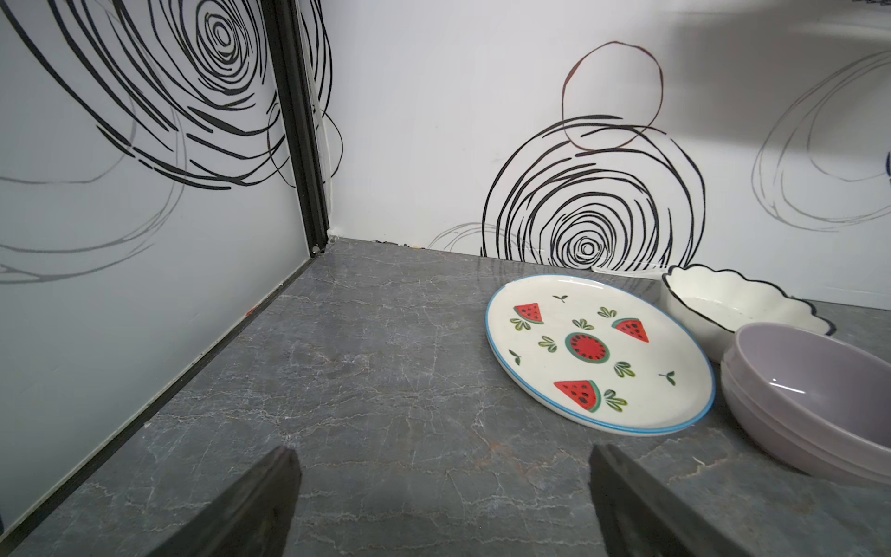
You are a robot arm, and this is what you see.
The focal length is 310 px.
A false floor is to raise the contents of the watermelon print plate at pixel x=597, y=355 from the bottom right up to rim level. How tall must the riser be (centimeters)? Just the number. 1.4
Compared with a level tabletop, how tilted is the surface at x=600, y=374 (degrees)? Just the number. 1
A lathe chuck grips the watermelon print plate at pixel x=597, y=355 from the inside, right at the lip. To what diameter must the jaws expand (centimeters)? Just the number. 19.5
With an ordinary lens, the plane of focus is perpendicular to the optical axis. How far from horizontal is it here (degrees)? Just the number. 58
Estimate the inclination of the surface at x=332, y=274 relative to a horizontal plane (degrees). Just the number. 0
